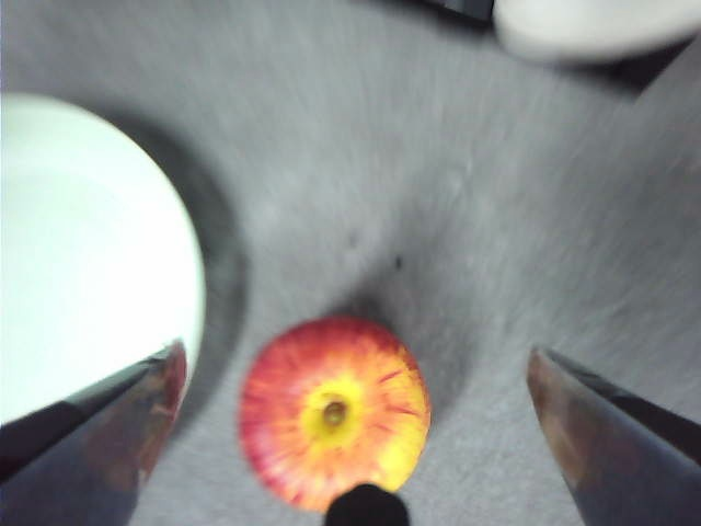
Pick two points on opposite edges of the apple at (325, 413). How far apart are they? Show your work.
True span ≈ 6.8 cm
Edges: (240, 439), (424, 384)
Span in the image = sqrt((424 - 240)^2 + (439 - 384)^2) = 192 px
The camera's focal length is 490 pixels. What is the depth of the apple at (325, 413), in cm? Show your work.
Depth = focal length * true span / span in the image = 490 * 6.8 / 192 = 17.4 cm
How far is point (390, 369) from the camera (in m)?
0.173
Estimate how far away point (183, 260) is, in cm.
22.8
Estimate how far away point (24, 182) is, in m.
0.251
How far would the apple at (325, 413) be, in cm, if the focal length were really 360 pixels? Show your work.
Depth = focal length * true span / span in the image = 360 * 6.8 / 192 = 12.8 cm
